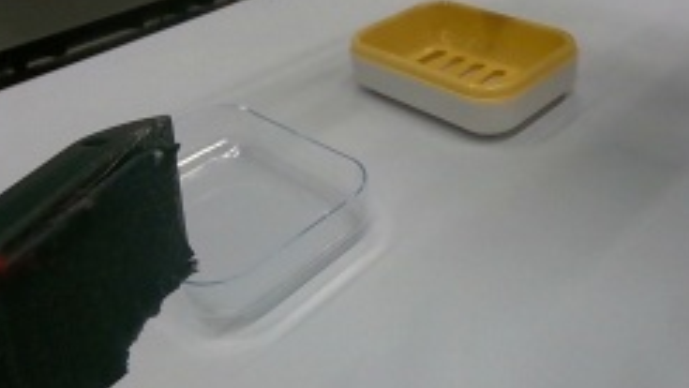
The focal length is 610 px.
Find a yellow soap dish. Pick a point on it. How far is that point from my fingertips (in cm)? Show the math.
Where the fingertips would meet: at (476, 161), depth ≈ 11.4 cm
Yellow soap dish: at (471, 63), depth ≈ 41.5 cm
Ahead = object depth - fingertip depth = 41.5 - 11.4 = 30.1 cm
Right of the fingertips ≈ 2.2 cm
Down from the fingertips ≈ -4.7 cm
Straight-line distance = √(ahead² + right² + down²) = √(30.1² + 2.2² + (-4.7)²) = 30.5 cm
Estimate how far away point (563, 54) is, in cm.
35.7
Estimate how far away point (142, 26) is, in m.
1.981
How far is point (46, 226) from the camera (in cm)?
6.2
